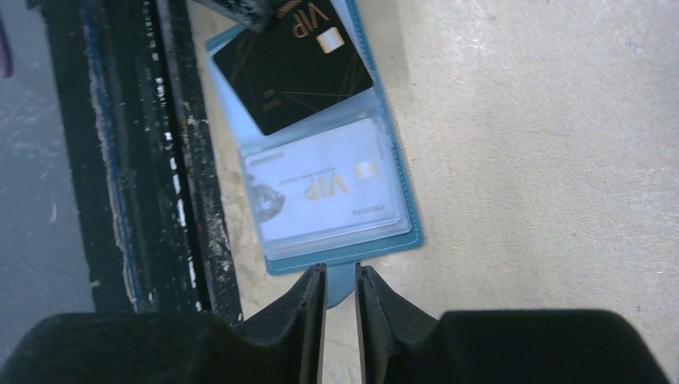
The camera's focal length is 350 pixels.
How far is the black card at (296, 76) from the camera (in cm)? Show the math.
Physical size ≈ 4.5 cm
Opposite edges: (271, 28), (315, 112)
Size in the image = √((315 - 271)² + (112 - 28)²) = 95 px
Distance from the camera = focal length × physical size / size in the image = 350 × 4.5 / 95 = 16.6 cm
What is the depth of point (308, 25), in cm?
16.0
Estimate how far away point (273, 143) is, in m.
0.211
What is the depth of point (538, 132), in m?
0.167
